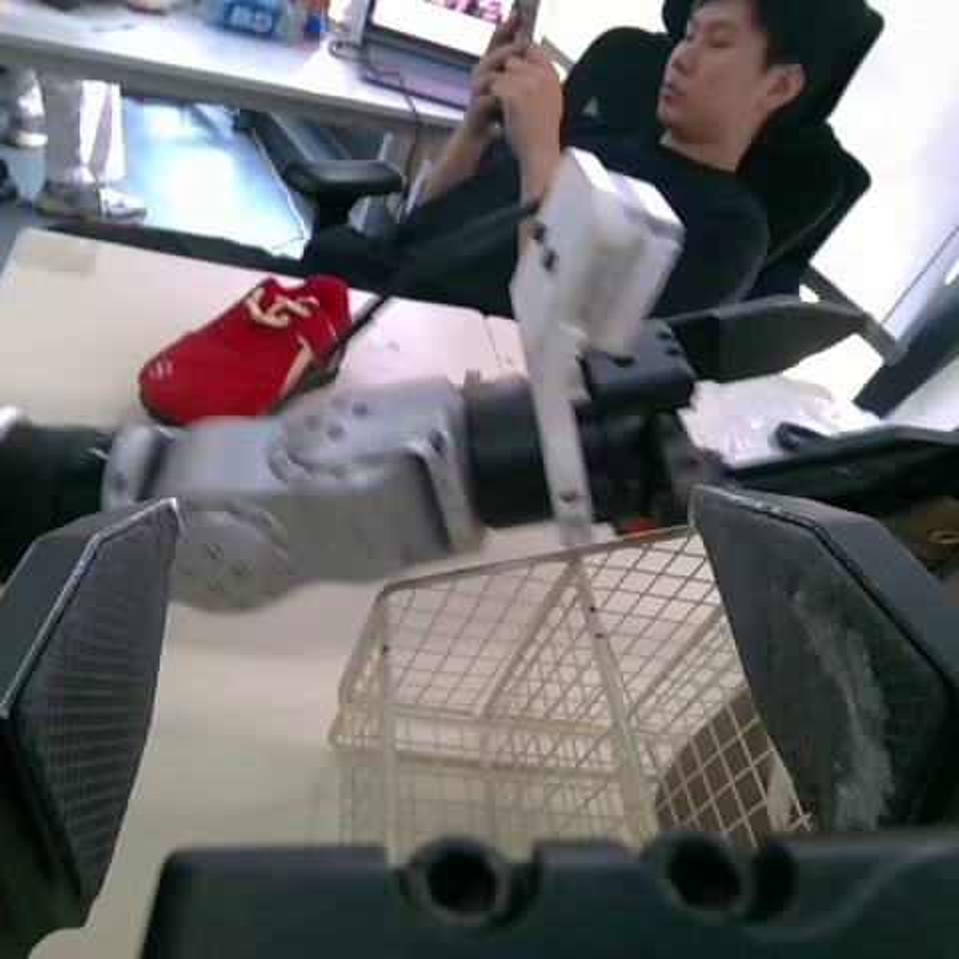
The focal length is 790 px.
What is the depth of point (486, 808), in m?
0.362
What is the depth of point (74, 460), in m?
0.248
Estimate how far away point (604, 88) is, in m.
1.096
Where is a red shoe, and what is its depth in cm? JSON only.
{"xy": [244, 360], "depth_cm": 49.7}
